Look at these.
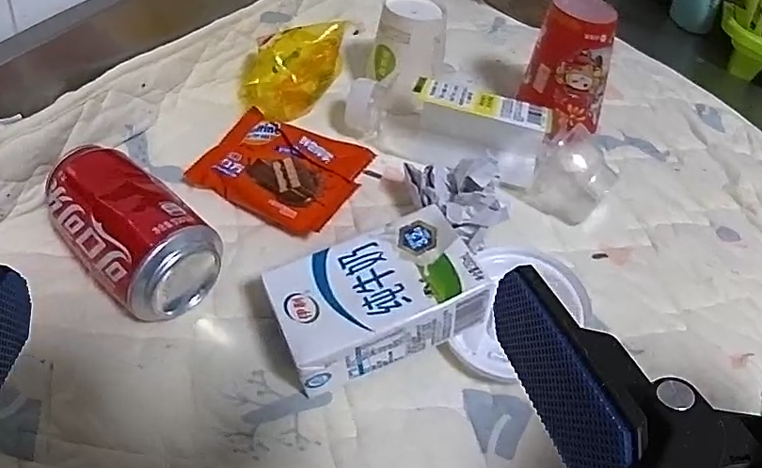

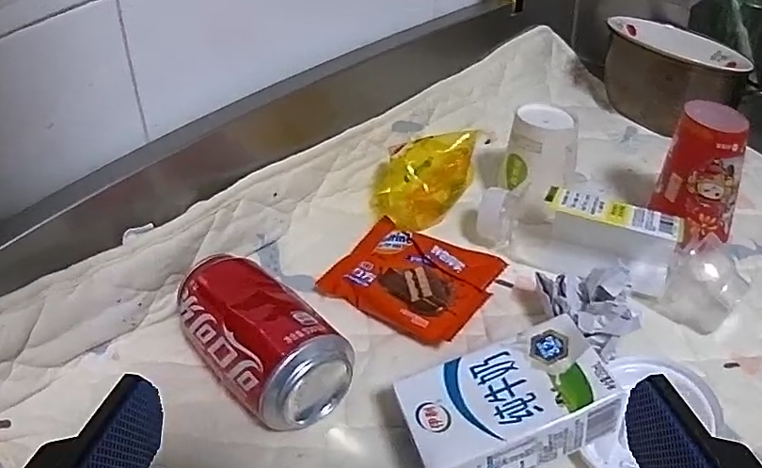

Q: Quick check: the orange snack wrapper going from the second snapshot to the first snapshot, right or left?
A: left
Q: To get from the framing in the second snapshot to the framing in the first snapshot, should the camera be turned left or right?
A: right
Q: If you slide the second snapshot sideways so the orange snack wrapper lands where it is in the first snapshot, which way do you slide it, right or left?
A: left
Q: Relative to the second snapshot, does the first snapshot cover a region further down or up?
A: down
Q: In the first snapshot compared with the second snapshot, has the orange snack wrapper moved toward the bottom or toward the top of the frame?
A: toward the top
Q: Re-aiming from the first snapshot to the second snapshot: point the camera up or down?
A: up
